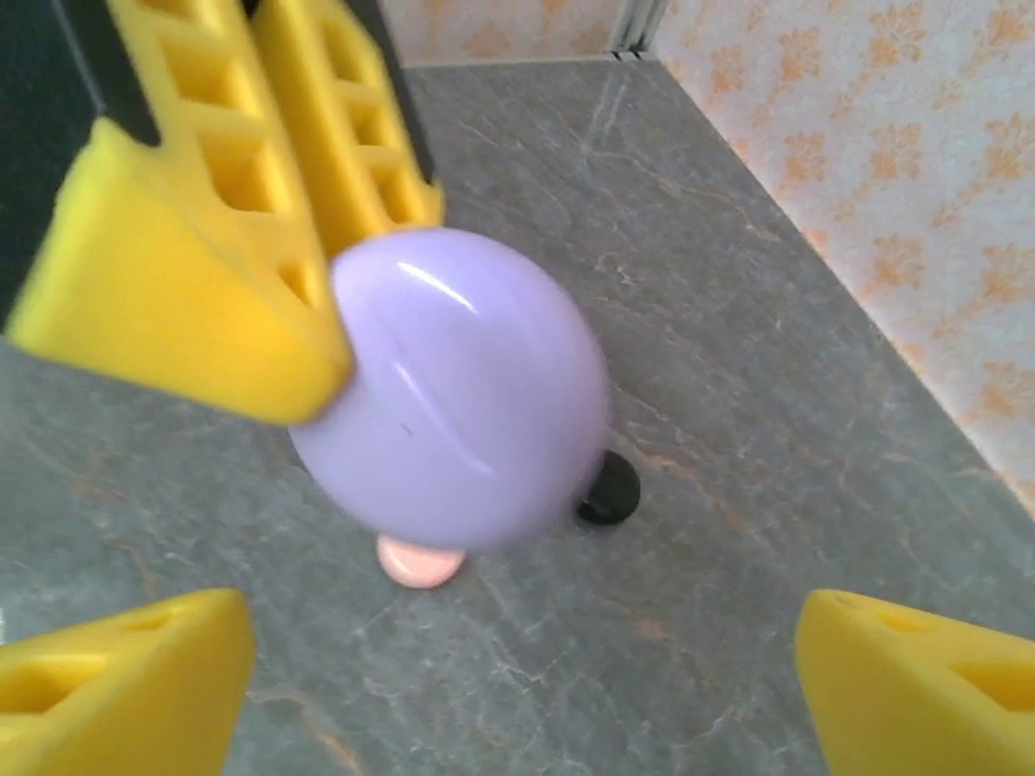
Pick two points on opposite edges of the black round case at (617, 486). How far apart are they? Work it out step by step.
True size ~ 4.6 cm
Endpoints: (599, 525), (630, 462)
Apparent size = sqrt((630 - 599)**2 + (525 - 462)**2) = 70 px
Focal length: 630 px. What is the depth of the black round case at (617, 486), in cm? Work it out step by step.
Distance = focal length * true size / apparent size = 630 * 4.6 / 70 = 41.4 cm
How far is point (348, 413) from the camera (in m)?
0.089
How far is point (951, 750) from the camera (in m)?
0.062
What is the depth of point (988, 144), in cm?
48.4
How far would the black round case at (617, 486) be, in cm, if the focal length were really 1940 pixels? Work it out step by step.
Distance = focal length * true size / apparent size = 1940 * 4.6 / 70 = 127.5 cm
